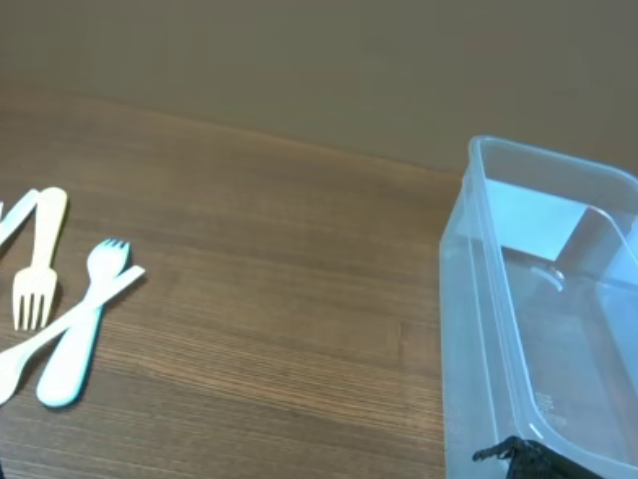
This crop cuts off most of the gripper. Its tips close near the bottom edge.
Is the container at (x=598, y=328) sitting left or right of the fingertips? Hmm, right.
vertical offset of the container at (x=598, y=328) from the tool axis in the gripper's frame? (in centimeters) Shift 14.3 cm down.
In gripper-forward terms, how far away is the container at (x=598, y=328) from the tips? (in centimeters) 28.1 cm along the approach axis.
